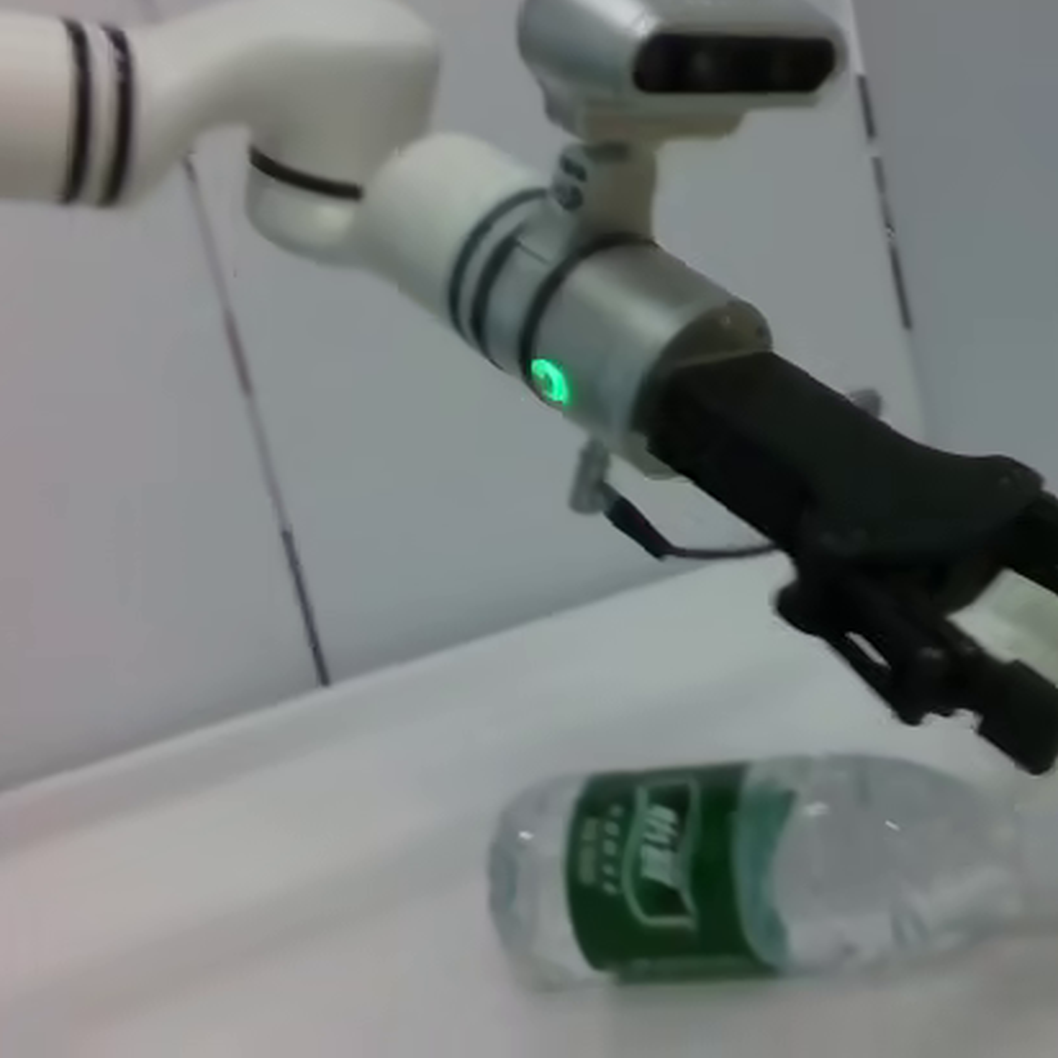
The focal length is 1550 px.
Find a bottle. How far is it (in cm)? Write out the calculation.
Position in the image: (779, 866)
Endpoints: (781, 759), (795, 974)
Span in the image = √((795 − 781)² + (974 − 759)²) = 215 px
Actual span ≈ 5.9 cm
Depth = focal length × actual span / span in the image = 1550 × 5.9 / 215 = 42.5 cm
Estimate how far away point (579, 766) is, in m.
0.666
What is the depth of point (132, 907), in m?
0.616
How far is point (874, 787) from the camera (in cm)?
44.3
